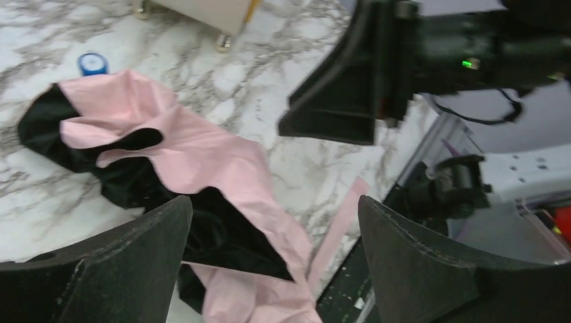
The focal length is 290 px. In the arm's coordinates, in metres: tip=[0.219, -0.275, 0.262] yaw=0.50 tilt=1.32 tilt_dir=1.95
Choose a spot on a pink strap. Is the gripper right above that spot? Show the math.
Pink strap: at (345, 214)
Going straight down, the gripper lands at: (219, 239)
Gap right in the image ≈ 0.232 m
Gap up in the image ≈ 0.076 m
Image right, in the arm's axes = (cos(yaw), sin(yaw)) = (cos(0.50), sin(0.50)) = (0.878, 0.479)
Image up, in the arm's axes = (-sin(yaw), cos(yaw)) = (-0.479, 0.878)
Move = gap right × image right + gap up × image up = 0.232 × (0.878, 0.479) + 0.076 × (-0.479, 0.878) = (0.167, 0.178) m
New position = tip + move = (0.219, -0.275) + (0.167, 0.178) = (0.386, -0.097) m
Length of the move = √(0.167² + 0.178²) = 0.244 m
Lined up (within 0.02 m)? 0.244 ≥ 0.02, so no
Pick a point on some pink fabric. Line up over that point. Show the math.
Pink fabric: at (203, 157)
Going straight down, the gripper lands at: (219, 239)
Gap right in the image ≈ -0.018 m
Gap up in the image ≈ 0.083 m
Image right, in the arm's axes = (cos(yaw), sin(yaw)) = (cos(0.50), sin(0.50)) = (0.878, 0.479)
Image up, in the arm's axes = (-sin(yaw), cos(yaw)) = (-0.479, 0.878)
Move = gap right × image right + gap up × image up = -0.018 × (0.878, 0.479) + 0.083 × (-0.479, 0.878) = (-0.056, 0.064) m
New position = tip + move = (0.219, -0.275) + (-0.056, 0.064) = (0.163, -0.211) m
Length of the move = √((-0.056)² + 0.064²) = 0.085 m
Already lined up (within 0.02 m)? 0.085 ≥ 0.02, so no
